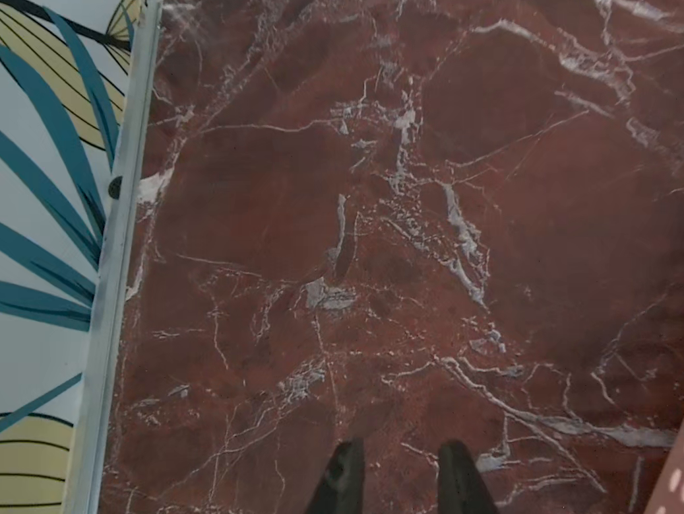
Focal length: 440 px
Point 456,245 appears at a camera distance of 9.4 inches.
Of point 500,50 and point 607,342, the lower depth value goes to point 607,342.
Of point 415,329 and point 34,308, the shallower in depth is point 415,329.
